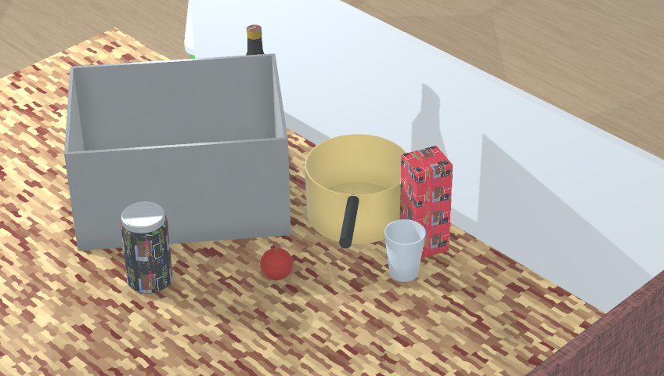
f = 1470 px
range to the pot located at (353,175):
2.90 meters
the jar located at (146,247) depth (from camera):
2.58 meters
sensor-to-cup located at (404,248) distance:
2.61 meters
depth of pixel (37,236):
2.79 meters
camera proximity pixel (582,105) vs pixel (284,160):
Pixel (284,160)
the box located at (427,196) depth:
2.64 meters
